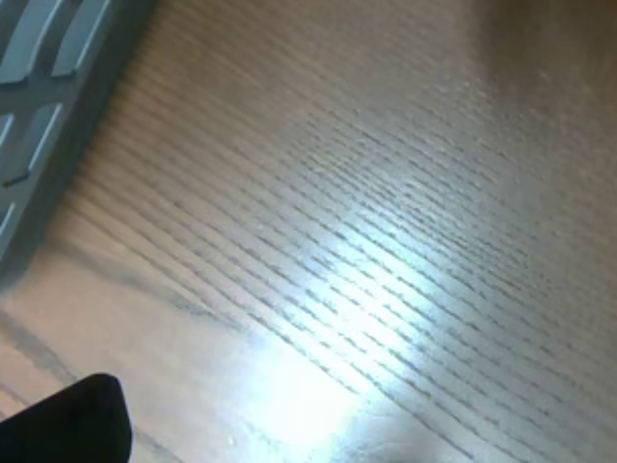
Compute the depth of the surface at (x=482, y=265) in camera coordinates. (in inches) 9.2in.
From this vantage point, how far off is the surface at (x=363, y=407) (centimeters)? 26.1cm.
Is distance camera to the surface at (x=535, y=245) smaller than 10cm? No.
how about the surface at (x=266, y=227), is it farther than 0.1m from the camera Yes.
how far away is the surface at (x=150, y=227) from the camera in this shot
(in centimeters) 27.1cm.
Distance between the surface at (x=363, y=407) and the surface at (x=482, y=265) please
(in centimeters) 7.4cm.
